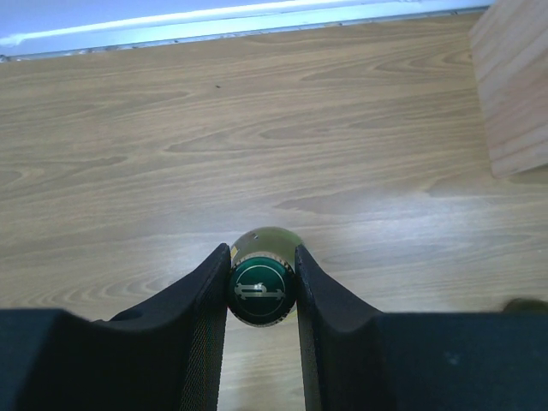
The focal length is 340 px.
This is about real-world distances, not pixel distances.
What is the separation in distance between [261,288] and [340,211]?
334 millimetres

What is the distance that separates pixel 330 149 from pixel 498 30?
0.770 feet

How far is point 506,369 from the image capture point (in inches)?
1.27

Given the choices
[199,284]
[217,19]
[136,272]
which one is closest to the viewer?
[199,284]

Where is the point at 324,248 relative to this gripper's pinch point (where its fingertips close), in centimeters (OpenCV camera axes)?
(6.5, 2.9, 26.2)

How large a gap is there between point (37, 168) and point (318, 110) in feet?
1.215

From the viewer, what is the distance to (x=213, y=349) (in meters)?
0.047

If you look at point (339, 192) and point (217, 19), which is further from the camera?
point (217, 19)

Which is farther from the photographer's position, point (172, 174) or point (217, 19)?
point (217, 19)

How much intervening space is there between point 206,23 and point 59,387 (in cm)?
50.5

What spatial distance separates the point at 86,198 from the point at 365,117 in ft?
1.211

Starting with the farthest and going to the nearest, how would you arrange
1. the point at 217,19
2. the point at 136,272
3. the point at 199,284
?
the point at 217,19 → the point at 136,272 → the point at 199,284

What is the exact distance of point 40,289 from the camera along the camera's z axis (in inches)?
16.05

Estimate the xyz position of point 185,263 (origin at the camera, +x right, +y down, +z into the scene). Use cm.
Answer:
(-11.1, 6.6, 41.0)

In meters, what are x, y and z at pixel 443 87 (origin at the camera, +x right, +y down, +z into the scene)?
(0.219, -0.159, 0.435)

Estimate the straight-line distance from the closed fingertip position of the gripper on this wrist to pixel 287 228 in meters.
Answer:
0.265

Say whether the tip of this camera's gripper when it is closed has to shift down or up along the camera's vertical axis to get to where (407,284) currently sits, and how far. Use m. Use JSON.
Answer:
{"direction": "down", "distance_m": 0.072}

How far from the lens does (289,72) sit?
0.439 meters

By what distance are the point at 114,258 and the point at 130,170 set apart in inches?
4.37

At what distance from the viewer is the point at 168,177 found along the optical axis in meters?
0.423

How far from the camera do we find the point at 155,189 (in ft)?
1.383

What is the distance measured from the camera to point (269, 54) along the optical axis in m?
0.442

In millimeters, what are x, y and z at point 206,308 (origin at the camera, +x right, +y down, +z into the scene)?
(-16, 23, 79)

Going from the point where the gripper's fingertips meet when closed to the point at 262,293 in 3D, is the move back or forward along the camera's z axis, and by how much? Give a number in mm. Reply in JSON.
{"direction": "back", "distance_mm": 59}

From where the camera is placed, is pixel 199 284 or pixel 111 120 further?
pixel 111 120

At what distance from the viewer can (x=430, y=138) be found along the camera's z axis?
16.79 inches

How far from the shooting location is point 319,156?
42.5 centimetres
